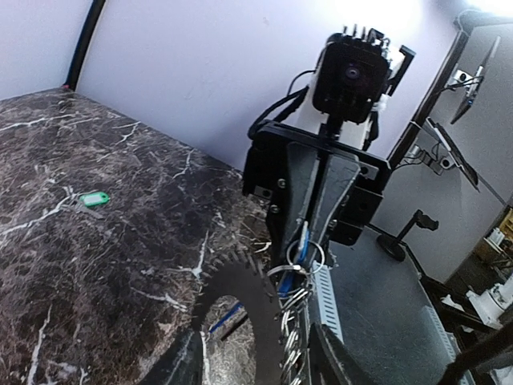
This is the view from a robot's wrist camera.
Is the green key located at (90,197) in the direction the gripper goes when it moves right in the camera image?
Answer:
no
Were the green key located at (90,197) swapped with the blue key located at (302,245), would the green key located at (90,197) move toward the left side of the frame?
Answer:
no
